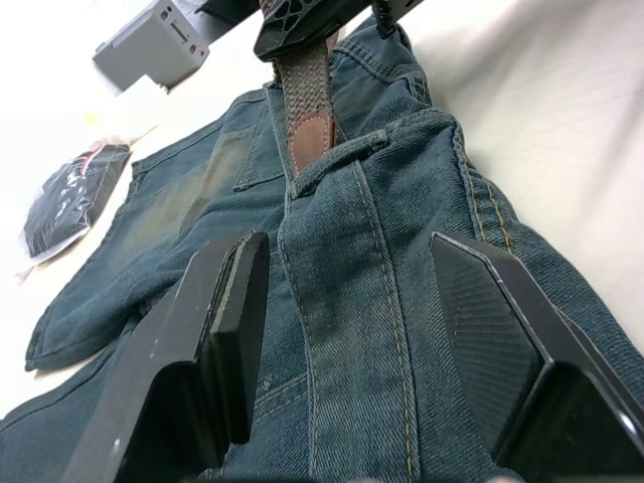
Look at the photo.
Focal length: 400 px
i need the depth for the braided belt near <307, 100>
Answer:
It's roughly 222 millimeters from the lens.
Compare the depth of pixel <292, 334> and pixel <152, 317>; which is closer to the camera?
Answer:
Pixel <152, 317> is in front.
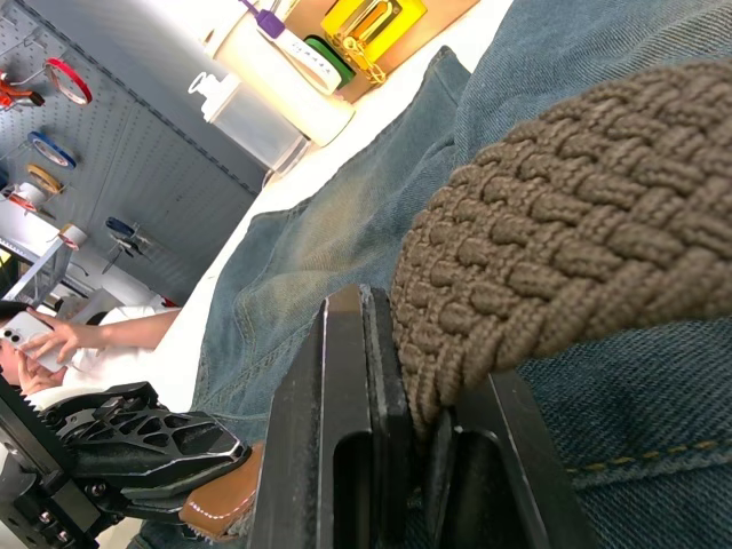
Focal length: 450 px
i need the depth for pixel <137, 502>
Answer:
It's roughly 150 millimeters from the lens.
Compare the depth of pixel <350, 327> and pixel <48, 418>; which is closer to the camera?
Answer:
Pixel <350, 327> is in front.
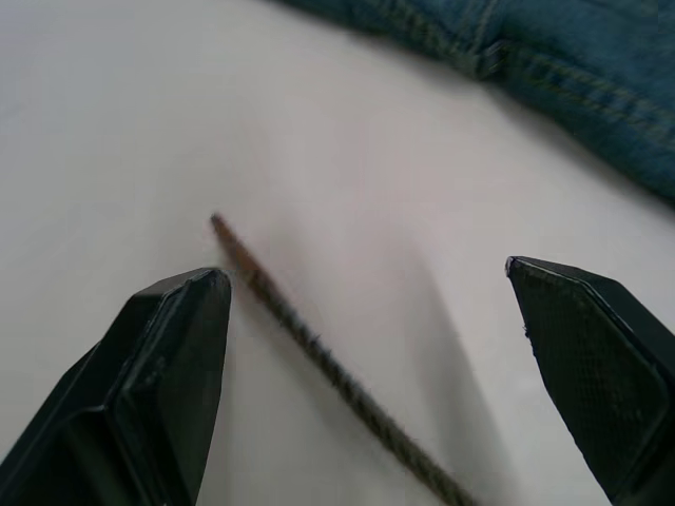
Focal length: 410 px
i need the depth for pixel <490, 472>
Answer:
It's roughly 102 millimeters from the lens.
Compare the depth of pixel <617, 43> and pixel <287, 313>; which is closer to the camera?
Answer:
Pixel <287, 313> is in front.
